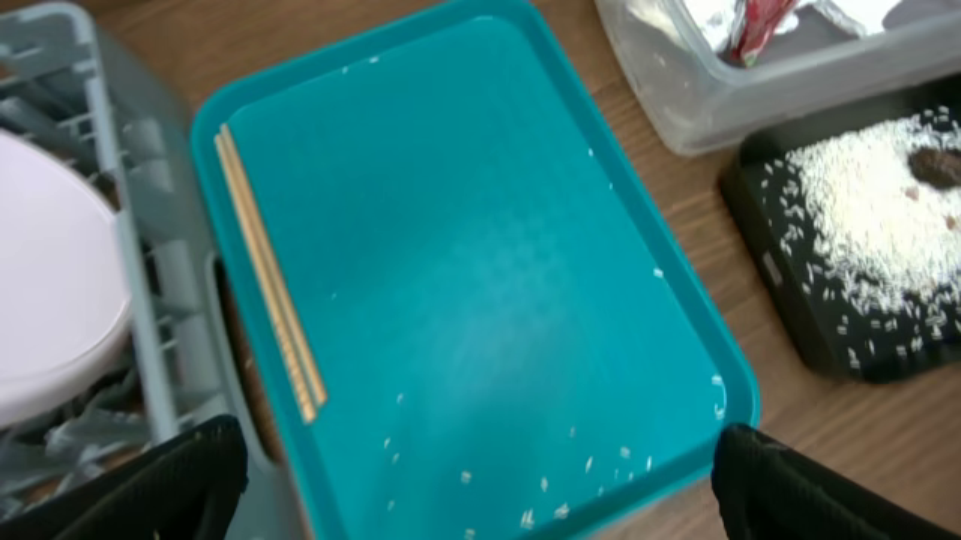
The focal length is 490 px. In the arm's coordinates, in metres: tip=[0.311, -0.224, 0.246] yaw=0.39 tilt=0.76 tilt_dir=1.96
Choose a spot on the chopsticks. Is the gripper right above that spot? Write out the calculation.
Chopsticks: at (271, 278)
Going straight down, the gripper lands at: (479, 430)
Error right in the image ≈ -0.153 m
Error up in the image ≈ 0.105 m
Image right, in the arm's axes = (cos(yaw), sin(yaw)) = (cos(0.39), sin(0.39)) = (0.925, 0.380)
Image up, in the arm's axes = (-sin(yaw), cos(yaw)) = (-0.380, 0.925)
Move = error right · image right + error up · image up = -0.153 · (0.925, 0.380) + 0.105 · (-0.380, 0.925) = (-0.181, 0.039) m
Target = tip + move = (0.311, -0.224) + (-0.181, 0.039) = (0.130, -0.185) m
Length of the move = √((-0.181)² + 0.039²) = 0.185 m
Lined up (within 0.02 m)? 0.185 ≥ 0.02, so no
